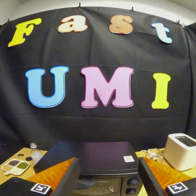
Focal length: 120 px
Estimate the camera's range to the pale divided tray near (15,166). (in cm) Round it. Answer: Depth: 44 centimetres.
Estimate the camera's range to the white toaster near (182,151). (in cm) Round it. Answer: Around 39 centimetres.
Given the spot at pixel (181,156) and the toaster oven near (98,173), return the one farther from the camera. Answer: The more distant is the spot at pixel (181,156).
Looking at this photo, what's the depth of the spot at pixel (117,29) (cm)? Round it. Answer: Maybe 84 centimetres.
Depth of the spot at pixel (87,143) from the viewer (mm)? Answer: 467 millimetres.
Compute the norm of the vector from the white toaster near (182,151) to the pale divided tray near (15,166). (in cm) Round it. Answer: Roughly 85 centimetres.
